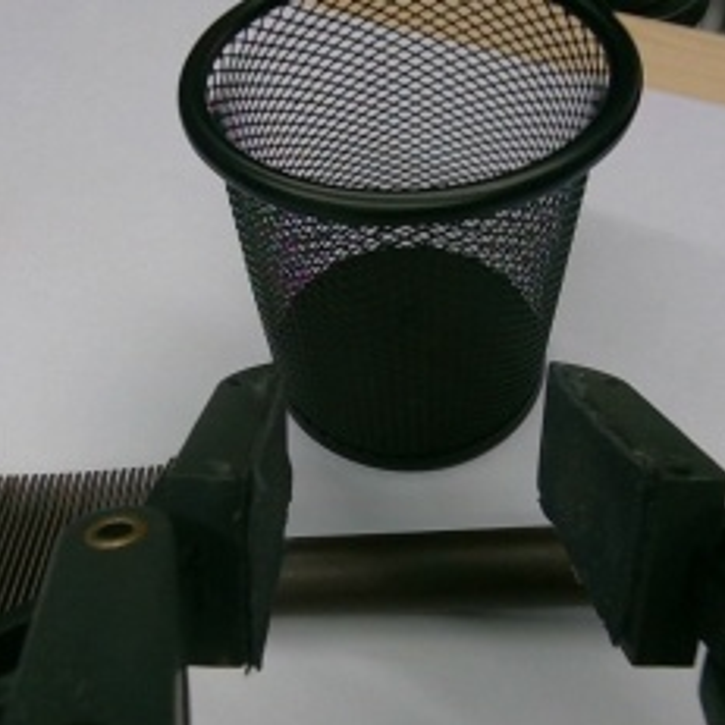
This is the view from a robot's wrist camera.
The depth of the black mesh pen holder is 18.8 centimeters.
